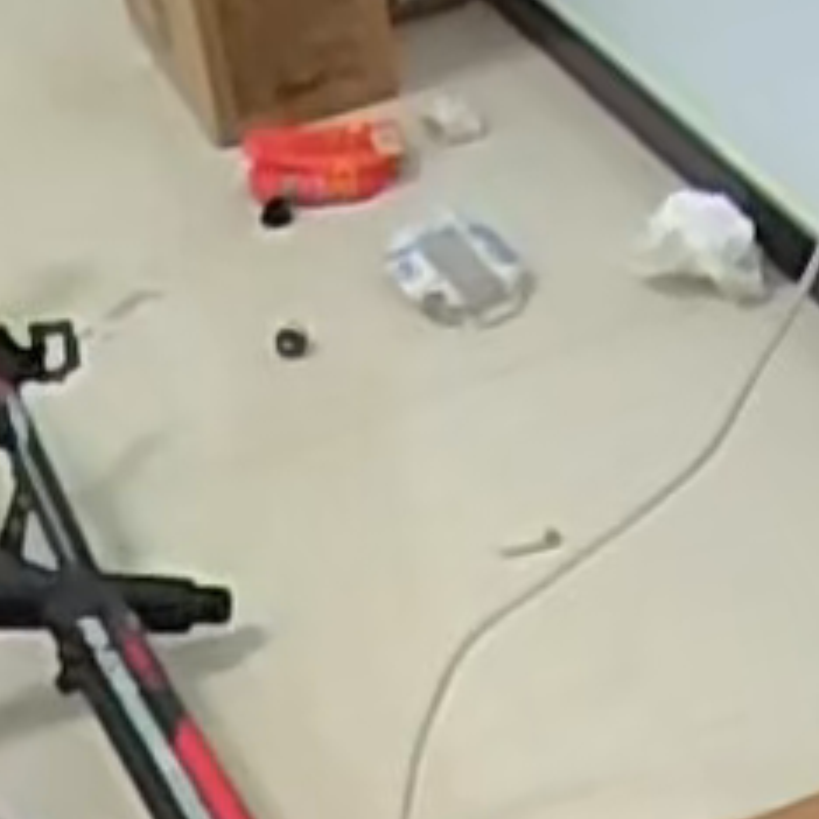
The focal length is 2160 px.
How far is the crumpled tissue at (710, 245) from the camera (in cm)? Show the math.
Endpoints: (634, 254), (763, 255)
True size ≈ 8.7 cm
Apparent size = sqrt((763 - 634)^2 + (255 - 254)^2) = 129 px
Depth = focal length * true size / apparent size = 2160 * 8.7 / 129 = 145.7 cm
